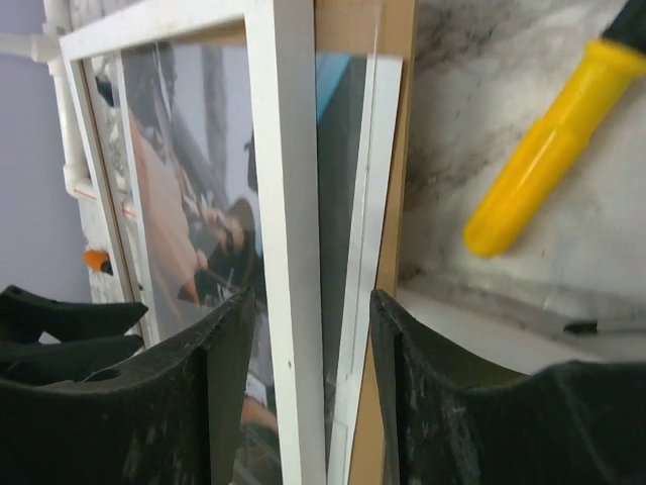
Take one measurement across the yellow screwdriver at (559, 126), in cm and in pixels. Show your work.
Physical size ≈ 1.6 cm
Edges: (545, 115), (585, 146)
Size in the image = √((585 - 545)² + (146 - 115)²) = 51 px
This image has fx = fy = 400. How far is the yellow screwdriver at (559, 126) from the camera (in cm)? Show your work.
Distance from the camera = focal length · physical size / size in the image = 400 · 1.6 / 51 = 12.5 cm
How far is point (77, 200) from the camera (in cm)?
73.0
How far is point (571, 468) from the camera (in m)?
0.03
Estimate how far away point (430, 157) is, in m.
0.18
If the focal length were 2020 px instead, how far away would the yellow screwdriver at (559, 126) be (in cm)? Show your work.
Distance from the camera = focal length · physical size / size in the image = 2020 · 1.6 / 51 = 63.4 cm
